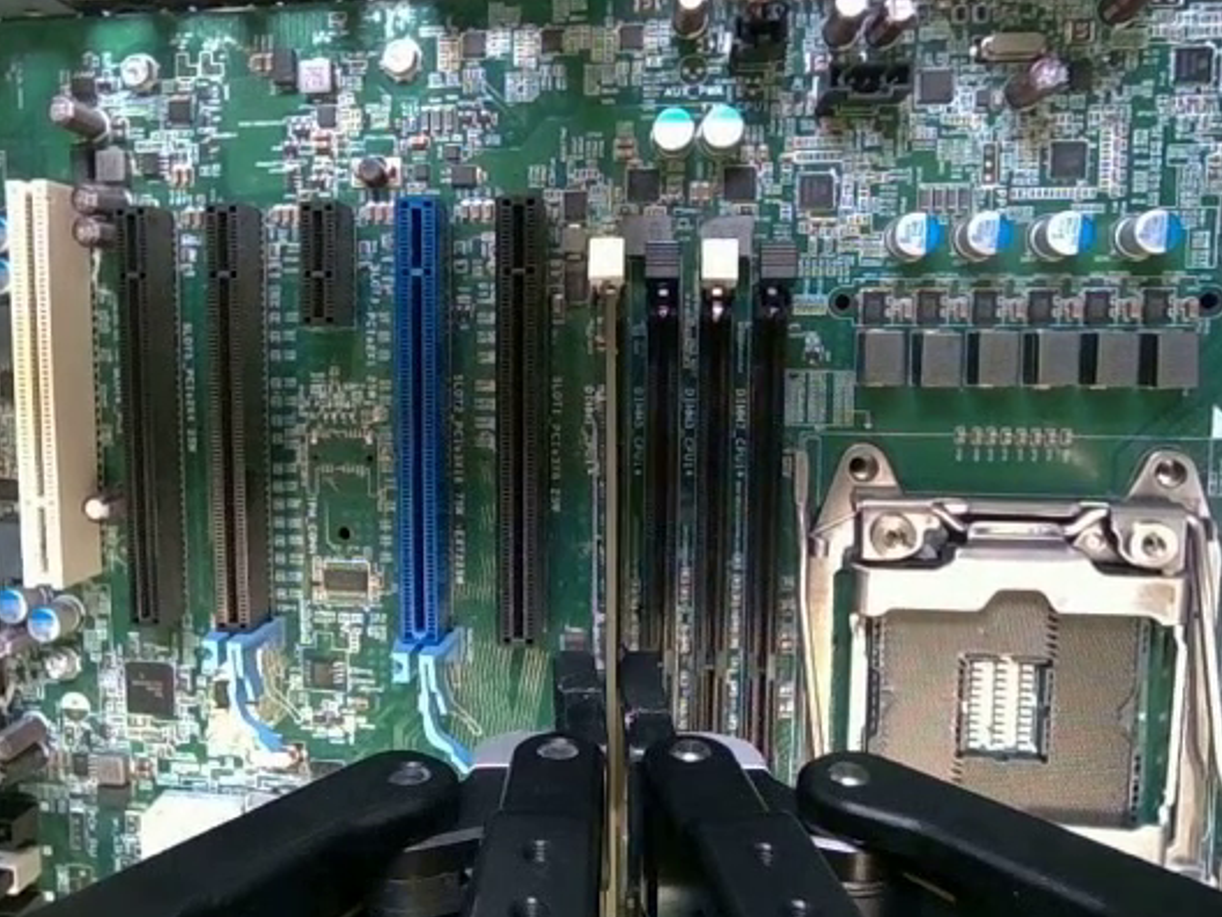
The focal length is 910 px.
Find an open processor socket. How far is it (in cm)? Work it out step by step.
Location: (1007, 668)
Opposite edges: (807, 661), (1219, 668)
Size in the image = sqrt((1219 - 807)^2 + (668 - 661)^2) = 412 px
Real size: about 7.5 cm
Depth = focal length * real size / size in the image = 910 * 7.5 / 412 = 16.6 cm
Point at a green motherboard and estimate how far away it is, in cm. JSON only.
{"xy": [350, 524], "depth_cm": 19.8}
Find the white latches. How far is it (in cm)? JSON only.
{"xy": [605, 265], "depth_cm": 16.5}
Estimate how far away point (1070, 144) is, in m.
0.17
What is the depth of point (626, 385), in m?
0.18
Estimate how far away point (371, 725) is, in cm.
20.1
